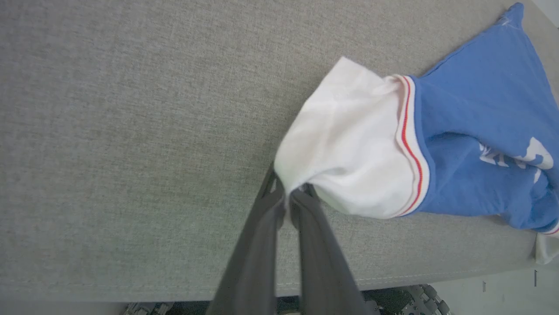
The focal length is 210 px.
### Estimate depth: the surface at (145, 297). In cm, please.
12.4

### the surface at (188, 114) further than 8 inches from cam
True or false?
false

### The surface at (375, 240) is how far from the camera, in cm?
16.8

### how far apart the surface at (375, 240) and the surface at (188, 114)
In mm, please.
164

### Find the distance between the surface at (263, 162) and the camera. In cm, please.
13.3

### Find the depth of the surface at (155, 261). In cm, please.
12.0

